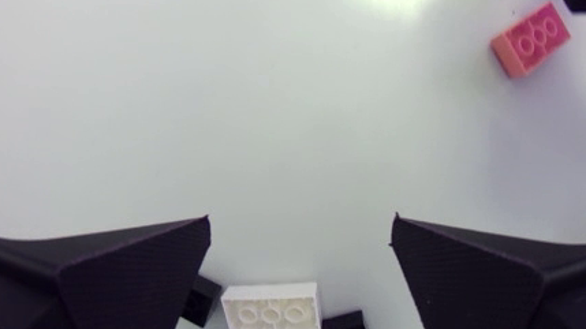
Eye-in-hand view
### The surface at [511, 18] further away than the surface at [109, 150]? Return a boolean.
false

### the depth at the surface at [226, 232], in inches?
8.2 inches

### I want to know how far the surface at [213, 176] is from the camera. (Unit: inches)
8.1 inches

### At what distance from the camera does the surface at [138, 11] appear, in inches?
7.9 inches

